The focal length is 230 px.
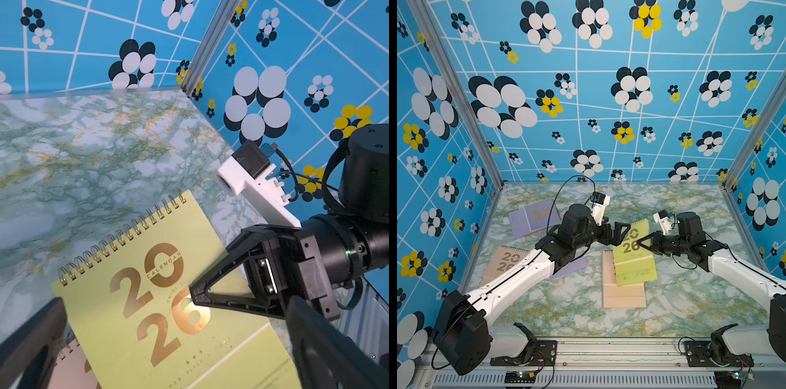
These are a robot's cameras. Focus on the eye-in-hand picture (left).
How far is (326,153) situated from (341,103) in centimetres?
11.8

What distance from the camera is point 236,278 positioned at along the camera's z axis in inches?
8.52

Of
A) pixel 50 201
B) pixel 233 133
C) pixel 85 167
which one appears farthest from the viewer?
pixel 233 133

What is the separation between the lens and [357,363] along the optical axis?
2.77 inches

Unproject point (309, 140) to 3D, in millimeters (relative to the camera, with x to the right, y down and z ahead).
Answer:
(308, -139, 642)

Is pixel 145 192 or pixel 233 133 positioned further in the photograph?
pixel 233 133

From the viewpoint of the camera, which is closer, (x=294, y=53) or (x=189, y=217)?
(x=189, y=217)

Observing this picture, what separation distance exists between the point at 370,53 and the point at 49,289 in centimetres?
73.0

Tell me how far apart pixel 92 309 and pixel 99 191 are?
9.31 inches

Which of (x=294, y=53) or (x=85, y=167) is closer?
(x=85, y=167)

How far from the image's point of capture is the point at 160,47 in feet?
1.99

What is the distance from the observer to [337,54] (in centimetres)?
54.5

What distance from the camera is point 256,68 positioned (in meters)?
0.66

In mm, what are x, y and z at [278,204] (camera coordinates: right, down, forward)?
(82, 8, 232)

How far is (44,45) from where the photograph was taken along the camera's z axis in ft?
1.32

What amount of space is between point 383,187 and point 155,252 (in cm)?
18.9

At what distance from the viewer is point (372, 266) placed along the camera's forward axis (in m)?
0.21

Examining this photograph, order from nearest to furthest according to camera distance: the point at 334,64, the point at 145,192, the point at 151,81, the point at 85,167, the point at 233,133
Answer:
the point at 85,167 → the point at 145,192 → the point at 334,64 → the point at 151,81 → the point at 233,133

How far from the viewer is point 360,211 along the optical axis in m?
0.21

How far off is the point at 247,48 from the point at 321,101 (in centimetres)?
25.3

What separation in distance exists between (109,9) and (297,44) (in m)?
0.46

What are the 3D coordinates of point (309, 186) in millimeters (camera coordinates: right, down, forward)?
(323, -23, 682)

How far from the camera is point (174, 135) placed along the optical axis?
592mm
